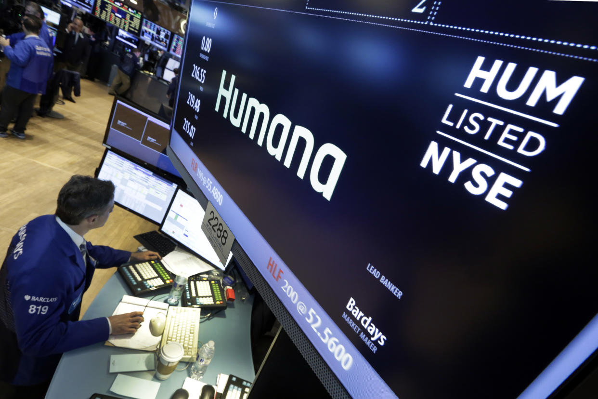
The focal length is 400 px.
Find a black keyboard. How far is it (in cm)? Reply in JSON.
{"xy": [146, 277], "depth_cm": 177.5}
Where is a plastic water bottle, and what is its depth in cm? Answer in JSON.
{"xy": [202, 361], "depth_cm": 143.6}
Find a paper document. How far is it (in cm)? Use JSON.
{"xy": [143, 330], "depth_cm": 152.3}
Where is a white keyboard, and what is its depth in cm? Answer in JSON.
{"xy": [183, 329], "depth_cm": 155.2}
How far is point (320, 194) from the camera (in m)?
0.805
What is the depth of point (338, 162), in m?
0.772
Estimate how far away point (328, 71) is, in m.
0.798
